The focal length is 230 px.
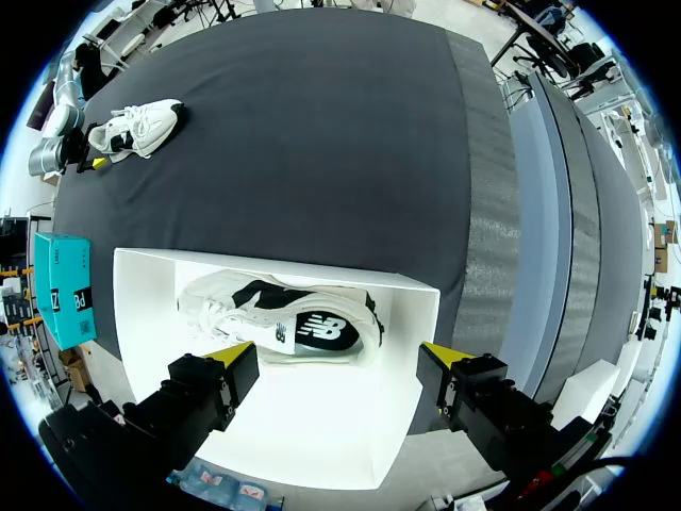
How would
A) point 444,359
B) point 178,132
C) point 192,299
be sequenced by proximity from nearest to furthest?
point 444,359 → point 192,299 → point 178,132

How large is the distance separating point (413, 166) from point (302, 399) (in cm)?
41.8

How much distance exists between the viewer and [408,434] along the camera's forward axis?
0.33 meters

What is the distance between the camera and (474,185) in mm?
316

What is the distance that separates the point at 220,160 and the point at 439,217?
36.8 cm

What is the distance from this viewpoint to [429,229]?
0.32 meters

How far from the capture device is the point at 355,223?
1.040 ft

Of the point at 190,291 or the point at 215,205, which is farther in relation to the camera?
the point at 215,205

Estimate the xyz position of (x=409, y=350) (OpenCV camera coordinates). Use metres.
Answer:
(0.079, 0.100, 0.230)

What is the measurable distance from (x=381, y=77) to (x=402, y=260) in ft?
1.11

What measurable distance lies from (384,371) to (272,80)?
539 mm

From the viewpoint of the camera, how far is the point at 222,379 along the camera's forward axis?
0.07 meters

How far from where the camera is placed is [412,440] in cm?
32.6

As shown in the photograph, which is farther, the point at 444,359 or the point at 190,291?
the point at 190,291

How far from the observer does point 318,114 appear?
31.0cm

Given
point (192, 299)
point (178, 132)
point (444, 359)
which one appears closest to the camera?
point (444, 359)

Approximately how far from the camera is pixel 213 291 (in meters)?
0.26

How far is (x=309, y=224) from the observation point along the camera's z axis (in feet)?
1.04

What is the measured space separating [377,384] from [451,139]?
1.414 feet

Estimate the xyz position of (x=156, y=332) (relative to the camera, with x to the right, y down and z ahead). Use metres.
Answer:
(-0.298, 0.117, 0.265)

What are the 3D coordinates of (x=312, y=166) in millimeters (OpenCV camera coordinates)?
(-40, -141, 314)

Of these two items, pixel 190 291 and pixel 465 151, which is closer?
pixel 190 291

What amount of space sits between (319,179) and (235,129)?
18.4cm
